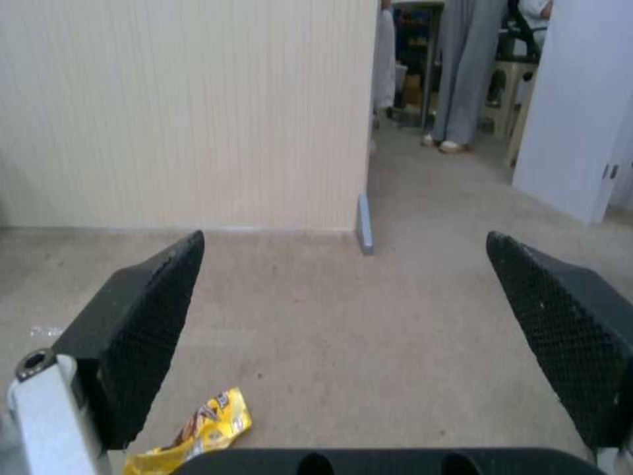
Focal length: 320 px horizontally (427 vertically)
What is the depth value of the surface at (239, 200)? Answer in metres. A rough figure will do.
Around 1.12m.
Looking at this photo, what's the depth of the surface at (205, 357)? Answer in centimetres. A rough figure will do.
Around 67cm.
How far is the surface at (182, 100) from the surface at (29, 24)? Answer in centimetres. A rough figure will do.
Around 42cm.
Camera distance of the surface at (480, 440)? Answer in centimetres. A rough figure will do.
Around 55cm.
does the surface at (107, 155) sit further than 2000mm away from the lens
No.
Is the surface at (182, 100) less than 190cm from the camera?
Yes.
